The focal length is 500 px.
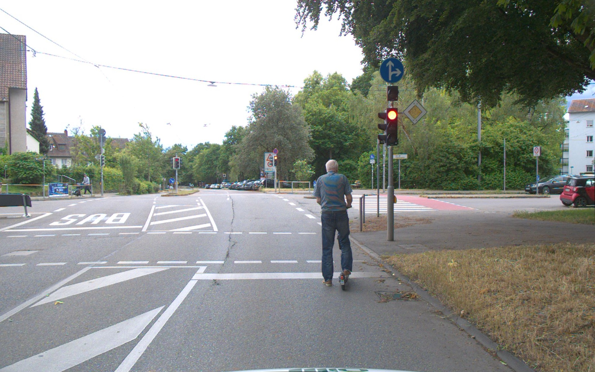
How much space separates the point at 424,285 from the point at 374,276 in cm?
128

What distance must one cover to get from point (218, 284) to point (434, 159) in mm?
37295

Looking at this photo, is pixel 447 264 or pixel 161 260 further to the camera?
pixel 161 260

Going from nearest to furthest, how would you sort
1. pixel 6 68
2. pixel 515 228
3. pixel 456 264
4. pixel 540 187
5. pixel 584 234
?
pixel 456 264, pixel 584 234, pixel 515 228, pixel 540 187, pixel 6 68

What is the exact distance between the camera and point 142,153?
60980 mm

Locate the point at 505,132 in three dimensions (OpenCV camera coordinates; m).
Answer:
(17.82, -4.19, 43.80)

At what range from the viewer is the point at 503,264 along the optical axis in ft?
23.5

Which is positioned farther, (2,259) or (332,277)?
(2,259)

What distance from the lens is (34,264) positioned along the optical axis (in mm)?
9000

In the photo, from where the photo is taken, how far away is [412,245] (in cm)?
1122

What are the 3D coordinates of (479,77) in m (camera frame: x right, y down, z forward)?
(5.65, -3.21, 15.98)

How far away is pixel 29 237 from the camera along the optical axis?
13361mm

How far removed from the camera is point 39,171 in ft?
115

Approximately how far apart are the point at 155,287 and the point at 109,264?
7.25ft

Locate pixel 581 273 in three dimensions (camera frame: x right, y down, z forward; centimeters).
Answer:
(345, 107, 619)

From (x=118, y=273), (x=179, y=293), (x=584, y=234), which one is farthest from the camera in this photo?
(x=584, y=234)

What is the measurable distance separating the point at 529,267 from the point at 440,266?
1182mm

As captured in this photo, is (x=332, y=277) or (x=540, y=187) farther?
(x=540, y=187)

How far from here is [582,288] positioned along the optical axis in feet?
18.2

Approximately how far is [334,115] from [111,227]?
47.2 meters

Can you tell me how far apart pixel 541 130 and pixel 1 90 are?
49647 millimetres

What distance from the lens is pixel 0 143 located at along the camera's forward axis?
41.6 metres

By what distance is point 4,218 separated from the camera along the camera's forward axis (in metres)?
18.8
